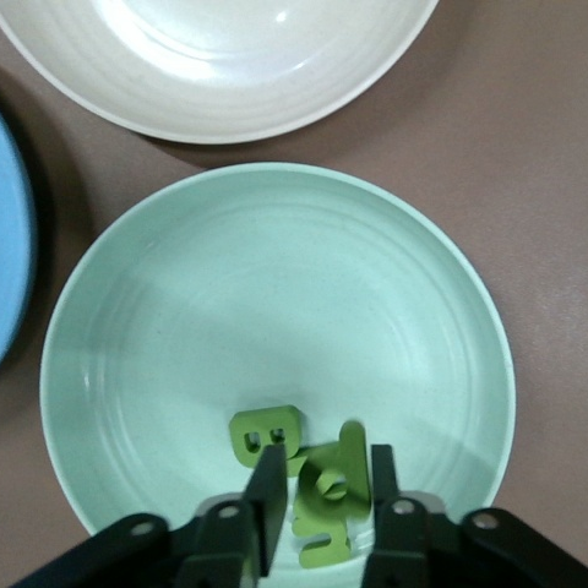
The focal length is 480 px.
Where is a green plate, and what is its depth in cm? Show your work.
Position in the image: (260, 284)
Opposite edges: (44, 352), (503, 335)
Span in pixels = sqrt((503 - 44)^2 + (352 - 335)^2) = 459 px
Physical span ≈ 18.8 cm
Depth = focal length * physical span / span in pixels = 480 * 18.8 / 459 = 19.7 cm
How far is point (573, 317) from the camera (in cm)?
21.7
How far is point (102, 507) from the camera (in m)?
0.21
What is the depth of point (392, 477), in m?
0.14
